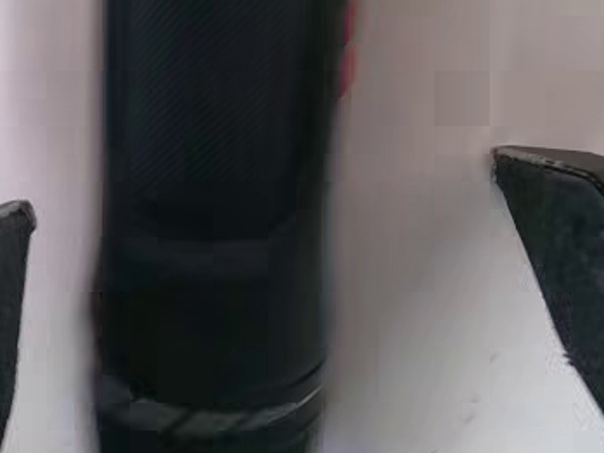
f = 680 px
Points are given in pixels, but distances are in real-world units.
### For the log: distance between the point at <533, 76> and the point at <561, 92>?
5 mm

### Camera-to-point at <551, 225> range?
94 mm

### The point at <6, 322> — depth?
88 mm

